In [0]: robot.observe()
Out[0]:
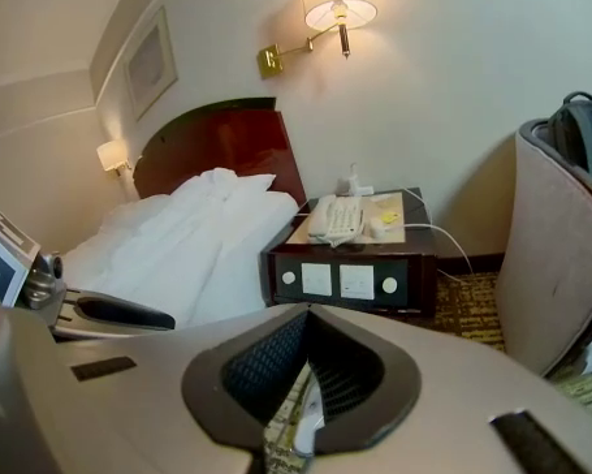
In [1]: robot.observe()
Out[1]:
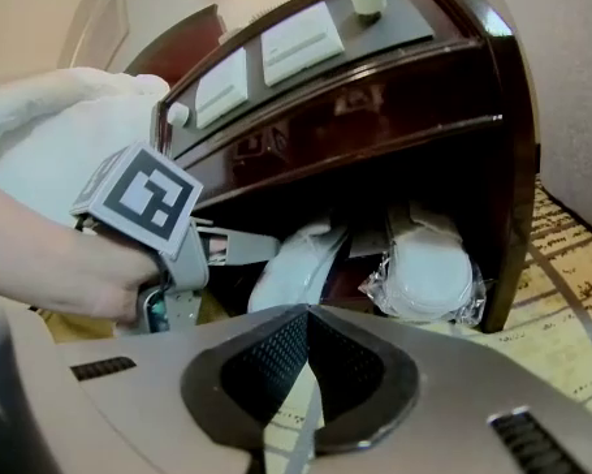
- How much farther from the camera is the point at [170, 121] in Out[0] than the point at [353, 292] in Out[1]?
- 32.3 inches.
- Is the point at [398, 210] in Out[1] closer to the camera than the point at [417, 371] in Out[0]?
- No.
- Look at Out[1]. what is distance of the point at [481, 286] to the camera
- 6.3 inches.
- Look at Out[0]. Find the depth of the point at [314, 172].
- 35.0 inches.
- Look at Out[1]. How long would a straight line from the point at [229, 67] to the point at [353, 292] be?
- 13.5 inches.
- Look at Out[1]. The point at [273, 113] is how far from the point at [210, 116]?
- 4.0 inches.
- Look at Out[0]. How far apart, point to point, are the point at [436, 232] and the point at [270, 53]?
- 43.8 inches.
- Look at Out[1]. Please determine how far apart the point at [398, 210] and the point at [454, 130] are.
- 7.3 inches.
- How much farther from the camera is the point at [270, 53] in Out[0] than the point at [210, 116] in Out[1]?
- 16.8 inches.
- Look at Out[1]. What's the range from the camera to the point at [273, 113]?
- 6.6 inches.
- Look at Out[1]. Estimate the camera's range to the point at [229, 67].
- 7.3 inches.
